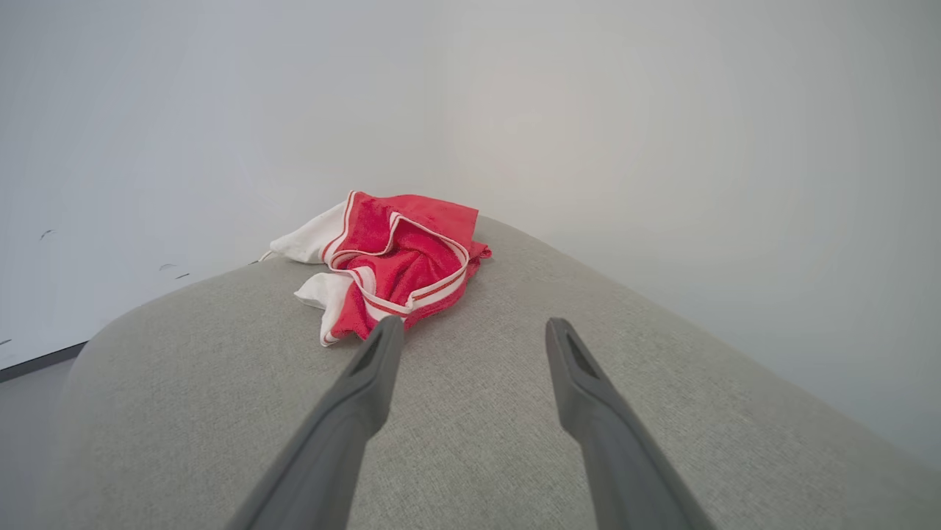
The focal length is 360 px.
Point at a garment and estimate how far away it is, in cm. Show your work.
Position in the image: (400, 252)
Edges: (302, 301), (473, 210)
Apparent span = sqrt((473 - 302)^2 + (301 - 210)^2) = 194 px
Physical span: about 20.3 cm
Depth = focal length * physical span / apparent span = 360 * 20.3 / 194 = 37.7 cm
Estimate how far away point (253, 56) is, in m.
0.73
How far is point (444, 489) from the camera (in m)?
0.20
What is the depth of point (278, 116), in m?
0.80
